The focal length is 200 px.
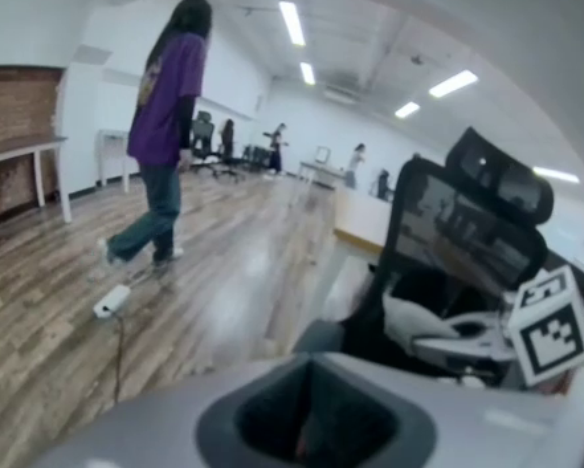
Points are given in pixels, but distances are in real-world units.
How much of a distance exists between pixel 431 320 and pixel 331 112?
20.486 ft

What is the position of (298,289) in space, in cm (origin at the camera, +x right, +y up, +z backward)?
(4.6, -40.8, -141.2)

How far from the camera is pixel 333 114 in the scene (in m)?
5.218

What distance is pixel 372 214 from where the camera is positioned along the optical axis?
821mm

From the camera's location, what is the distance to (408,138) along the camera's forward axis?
4.772 metres

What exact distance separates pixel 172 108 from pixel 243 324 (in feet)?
3.711

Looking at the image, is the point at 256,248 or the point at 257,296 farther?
the point at 256,248

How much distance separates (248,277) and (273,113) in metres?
5.751

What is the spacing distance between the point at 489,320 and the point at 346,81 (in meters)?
6.215

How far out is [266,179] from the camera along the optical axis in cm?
487.2

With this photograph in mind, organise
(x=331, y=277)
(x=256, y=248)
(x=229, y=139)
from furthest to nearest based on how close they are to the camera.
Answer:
(x=229, y=139) → (x=256, y=248) → (x=331, y=277)

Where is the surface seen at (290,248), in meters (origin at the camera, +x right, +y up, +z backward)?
(-0.014, -0.143, -1.955)

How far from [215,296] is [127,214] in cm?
142.0

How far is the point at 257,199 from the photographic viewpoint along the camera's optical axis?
10.278 feet

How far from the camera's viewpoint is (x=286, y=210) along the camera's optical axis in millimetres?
3025

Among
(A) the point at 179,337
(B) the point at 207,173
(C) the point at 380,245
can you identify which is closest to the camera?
(C) the point at 380,245

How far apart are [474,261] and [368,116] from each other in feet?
19.405

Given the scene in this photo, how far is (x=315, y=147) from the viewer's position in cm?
553.9

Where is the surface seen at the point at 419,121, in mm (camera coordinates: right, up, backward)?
(3320, 3125, -4429)

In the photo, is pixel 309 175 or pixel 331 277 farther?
pixel 309 175

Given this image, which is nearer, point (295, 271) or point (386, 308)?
point (386, 308)

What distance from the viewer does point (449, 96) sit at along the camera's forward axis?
9.863 feet

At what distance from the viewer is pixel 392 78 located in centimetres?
363.3
